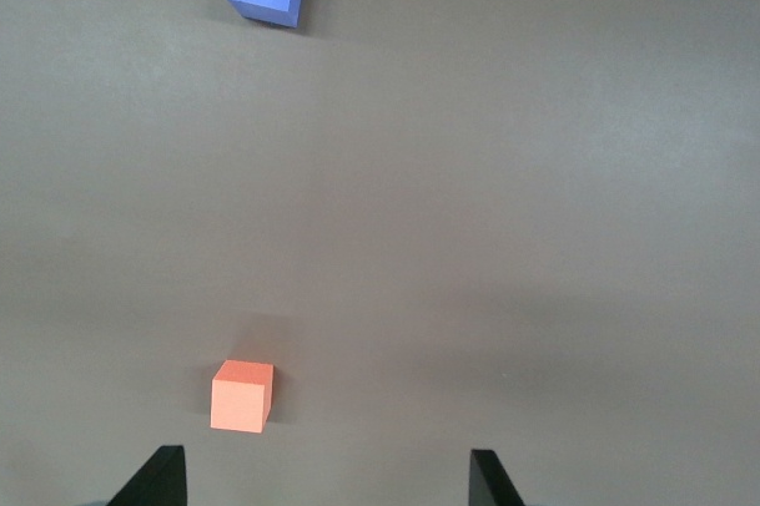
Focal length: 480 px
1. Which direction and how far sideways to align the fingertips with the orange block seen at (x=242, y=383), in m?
0.126 to the left
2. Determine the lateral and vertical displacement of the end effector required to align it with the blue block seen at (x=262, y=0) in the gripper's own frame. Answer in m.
0.081 to the left / 0.289 up
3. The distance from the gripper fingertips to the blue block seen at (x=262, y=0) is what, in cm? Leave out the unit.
44.0
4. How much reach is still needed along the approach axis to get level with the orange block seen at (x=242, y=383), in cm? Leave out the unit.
38.7
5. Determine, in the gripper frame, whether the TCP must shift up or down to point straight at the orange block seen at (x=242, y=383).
down
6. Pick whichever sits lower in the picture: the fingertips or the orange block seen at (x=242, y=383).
the fingertips
